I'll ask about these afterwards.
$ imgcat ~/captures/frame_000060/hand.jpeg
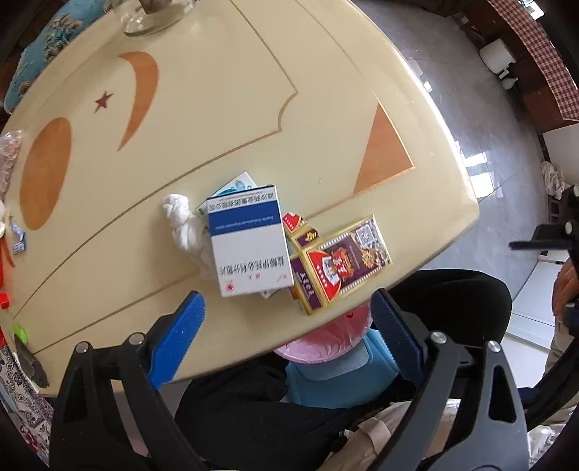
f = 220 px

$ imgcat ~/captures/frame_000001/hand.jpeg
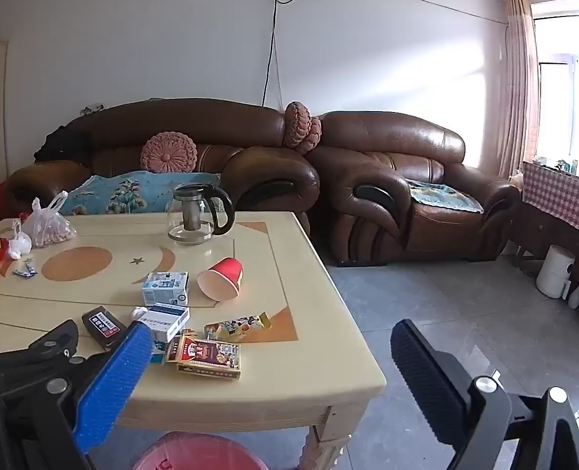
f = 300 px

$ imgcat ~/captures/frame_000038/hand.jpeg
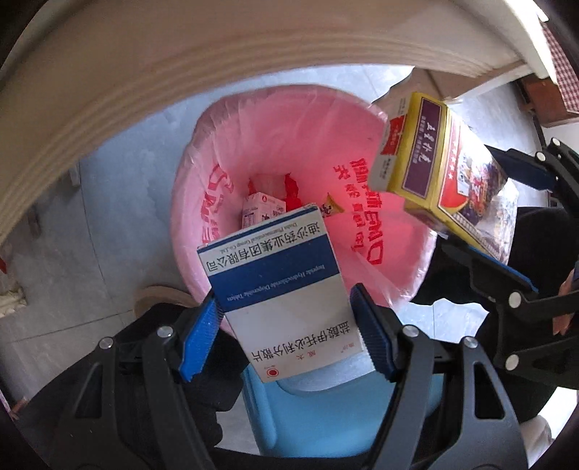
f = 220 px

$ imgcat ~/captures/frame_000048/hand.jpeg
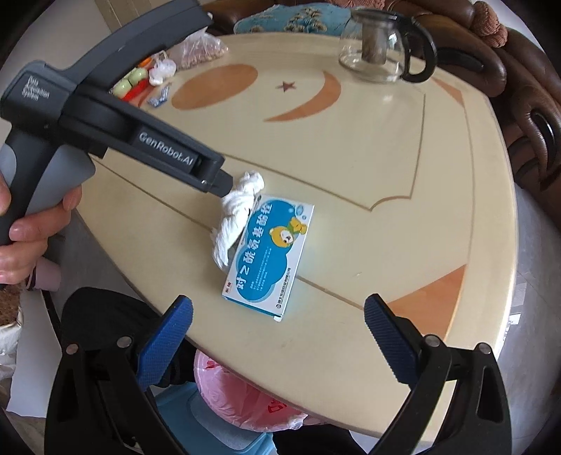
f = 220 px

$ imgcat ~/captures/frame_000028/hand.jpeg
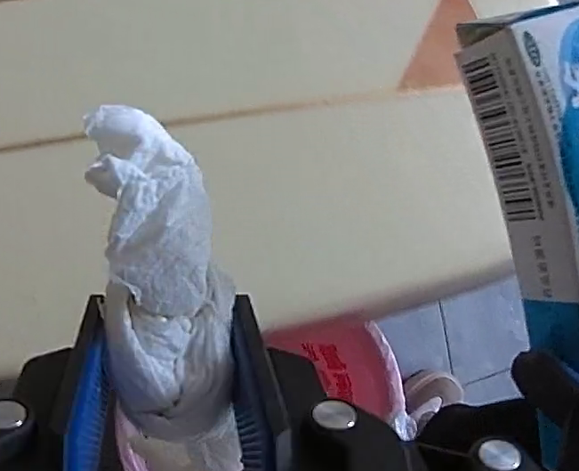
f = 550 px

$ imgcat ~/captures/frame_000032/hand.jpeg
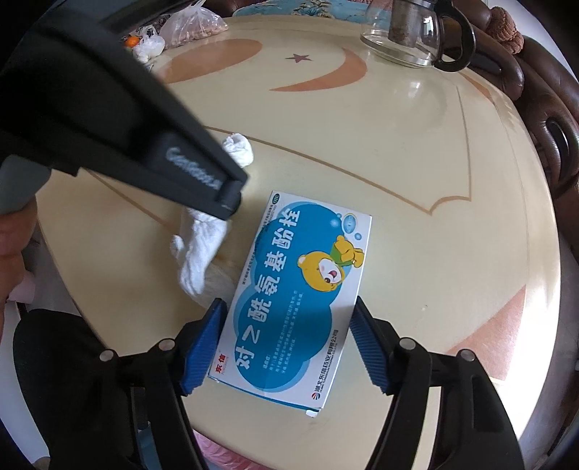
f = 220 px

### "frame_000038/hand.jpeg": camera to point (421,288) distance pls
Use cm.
Approximately 33.1 cm.

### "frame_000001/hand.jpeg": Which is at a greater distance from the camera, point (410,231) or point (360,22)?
Point (360,22) is farther.

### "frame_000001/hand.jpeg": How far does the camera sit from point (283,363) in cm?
Roughly 42.8 cm.

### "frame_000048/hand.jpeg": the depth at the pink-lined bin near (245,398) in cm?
It's 40.8 cm away.

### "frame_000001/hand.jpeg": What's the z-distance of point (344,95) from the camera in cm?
The depth is 217.5 cm.

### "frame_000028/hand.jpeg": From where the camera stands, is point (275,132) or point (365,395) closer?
Point (275,132) is nearer the lens.

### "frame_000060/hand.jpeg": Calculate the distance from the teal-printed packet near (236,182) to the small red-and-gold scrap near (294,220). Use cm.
approx 6.6 cm

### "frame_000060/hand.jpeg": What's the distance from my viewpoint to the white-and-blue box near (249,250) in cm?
Roughly 17.5 cm.

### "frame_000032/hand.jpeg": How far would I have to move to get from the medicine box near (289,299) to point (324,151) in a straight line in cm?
Roughly 13.0 cm in a straight line.

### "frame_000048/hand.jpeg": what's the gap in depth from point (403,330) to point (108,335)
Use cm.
The gap is 17.0 cm.

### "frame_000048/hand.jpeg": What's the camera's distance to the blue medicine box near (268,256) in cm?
Looks like 19.1 cm.

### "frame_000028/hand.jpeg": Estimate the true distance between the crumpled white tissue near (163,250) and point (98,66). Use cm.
They're about 21.9 cm apart.

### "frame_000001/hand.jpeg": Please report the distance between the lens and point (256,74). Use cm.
It's about 202.2 cm away.

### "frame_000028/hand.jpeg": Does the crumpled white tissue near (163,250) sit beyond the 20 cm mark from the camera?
No

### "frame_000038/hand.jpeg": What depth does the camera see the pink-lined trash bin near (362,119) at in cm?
I'd say 20.6 cm.

